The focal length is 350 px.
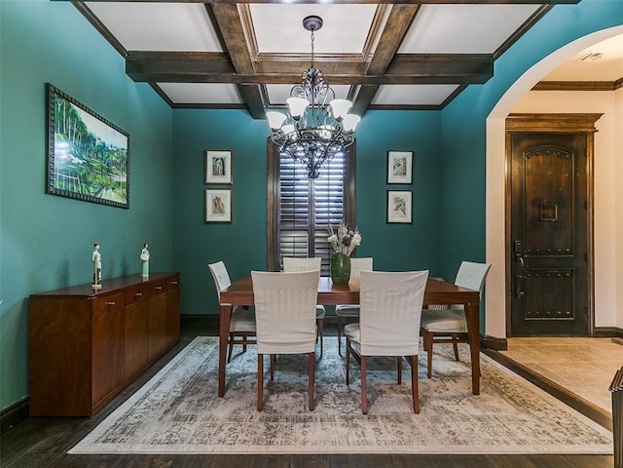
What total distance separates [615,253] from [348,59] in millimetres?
3996

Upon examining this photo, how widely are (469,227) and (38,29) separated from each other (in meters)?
4.45

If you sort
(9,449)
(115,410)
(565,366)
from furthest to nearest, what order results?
(565,366) > (115,410) > (9,449)

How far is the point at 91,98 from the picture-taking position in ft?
9.93

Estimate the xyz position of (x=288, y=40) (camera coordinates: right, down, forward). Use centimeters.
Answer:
(-22, -186, 335)

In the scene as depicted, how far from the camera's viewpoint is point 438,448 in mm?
1979

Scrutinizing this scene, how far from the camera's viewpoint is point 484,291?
3869 mm

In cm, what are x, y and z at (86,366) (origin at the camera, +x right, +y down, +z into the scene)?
(-148, 86, 228)

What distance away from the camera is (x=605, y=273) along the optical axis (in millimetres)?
4285

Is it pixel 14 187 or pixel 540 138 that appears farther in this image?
pixel 540 138

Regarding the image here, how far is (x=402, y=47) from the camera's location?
3.51m

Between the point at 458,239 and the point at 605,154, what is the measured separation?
2029 mm

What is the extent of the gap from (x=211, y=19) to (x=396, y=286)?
2.69 metres

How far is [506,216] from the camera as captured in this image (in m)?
4.10

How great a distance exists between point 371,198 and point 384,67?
196 cm

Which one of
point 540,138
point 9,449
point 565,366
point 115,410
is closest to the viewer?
point 9,449

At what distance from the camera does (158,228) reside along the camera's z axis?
4.54 m

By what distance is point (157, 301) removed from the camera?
3.37m

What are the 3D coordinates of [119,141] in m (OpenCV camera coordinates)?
(-1.93, -0.92, 3.49)

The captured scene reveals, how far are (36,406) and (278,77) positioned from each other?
11.5 ft

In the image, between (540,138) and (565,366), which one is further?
(540,138)

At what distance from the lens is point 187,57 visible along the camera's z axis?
362 cm
